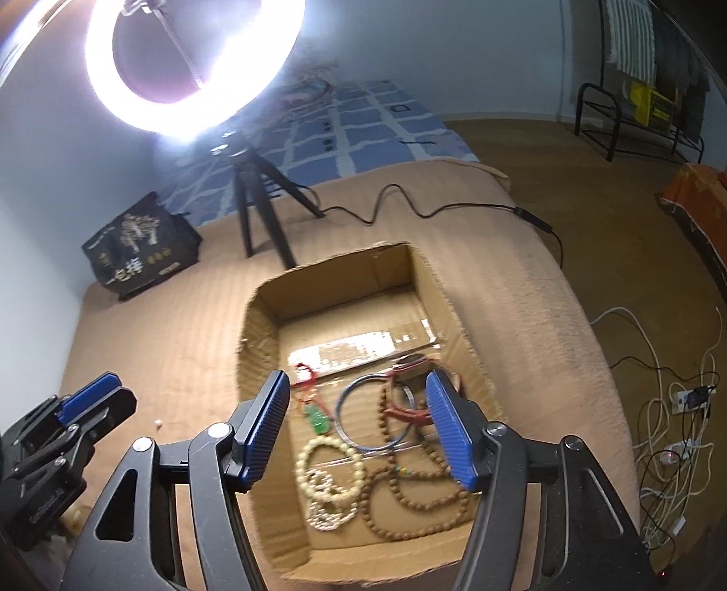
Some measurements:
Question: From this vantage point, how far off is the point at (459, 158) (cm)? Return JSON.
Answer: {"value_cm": 45.2}

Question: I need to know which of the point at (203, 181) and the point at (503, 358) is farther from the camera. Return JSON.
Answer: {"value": "point at (203, 181)"}

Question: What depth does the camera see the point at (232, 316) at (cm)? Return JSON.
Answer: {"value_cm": 33.5}

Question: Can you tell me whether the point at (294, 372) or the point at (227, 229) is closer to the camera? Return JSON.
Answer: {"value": "point at (294, 372)"}

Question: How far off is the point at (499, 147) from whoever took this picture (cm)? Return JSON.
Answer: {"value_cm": 104.1}

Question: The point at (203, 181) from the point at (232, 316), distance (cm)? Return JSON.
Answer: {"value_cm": 60.0}

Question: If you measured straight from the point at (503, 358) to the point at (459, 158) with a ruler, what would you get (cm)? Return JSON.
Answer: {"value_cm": 39.4}

